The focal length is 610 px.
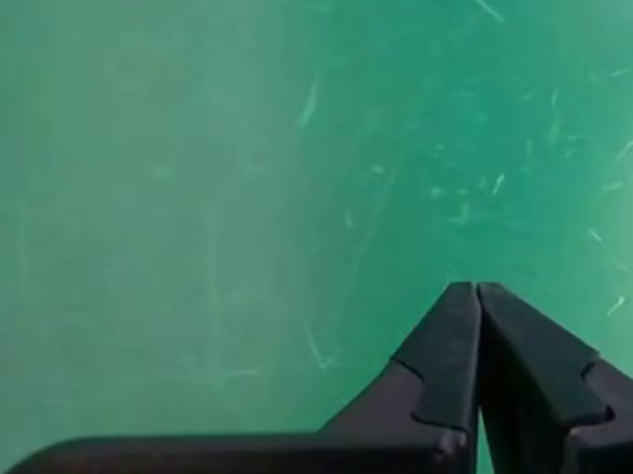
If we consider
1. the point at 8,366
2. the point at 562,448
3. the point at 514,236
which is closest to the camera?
the point at 562,448

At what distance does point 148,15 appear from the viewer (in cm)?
19.1

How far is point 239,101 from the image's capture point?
183 mm

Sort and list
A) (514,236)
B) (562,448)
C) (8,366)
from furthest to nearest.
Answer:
(514,236) → (8,366) → (562,448)

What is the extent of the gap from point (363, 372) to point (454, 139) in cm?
7.8

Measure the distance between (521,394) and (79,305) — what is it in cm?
11.8

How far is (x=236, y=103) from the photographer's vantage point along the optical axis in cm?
18.2

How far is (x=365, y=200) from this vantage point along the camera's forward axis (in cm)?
17.4

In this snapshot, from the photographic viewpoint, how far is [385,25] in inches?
7.86

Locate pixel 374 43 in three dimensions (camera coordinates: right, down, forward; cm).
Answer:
(1.9, -6.3, 19.6)

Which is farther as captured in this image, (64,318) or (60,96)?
(60,96)

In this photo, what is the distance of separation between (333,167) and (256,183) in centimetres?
2.2

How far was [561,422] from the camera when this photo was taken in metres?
0.058

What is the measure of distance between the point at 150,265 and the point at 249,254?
0.079ft

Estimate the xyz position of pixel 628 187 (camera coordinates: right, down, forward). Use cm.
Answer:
(10.2, -1.6, 18.5)

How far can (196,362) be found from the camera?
154 mm

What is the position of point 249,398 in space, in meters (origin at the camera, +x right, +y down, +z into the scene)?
(-0.015, 0.038, 0.152)

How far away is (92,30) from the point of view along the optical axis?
0.613 feet

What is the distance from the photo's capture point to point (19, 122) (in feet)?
0.570

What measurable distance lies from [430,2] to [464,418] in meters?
0.179

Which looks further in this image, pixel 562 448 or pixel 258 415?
pixel 258 415

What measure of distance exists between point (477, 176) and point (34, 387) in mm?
126

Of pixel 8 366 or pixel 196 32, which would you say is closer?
pixel 8 366
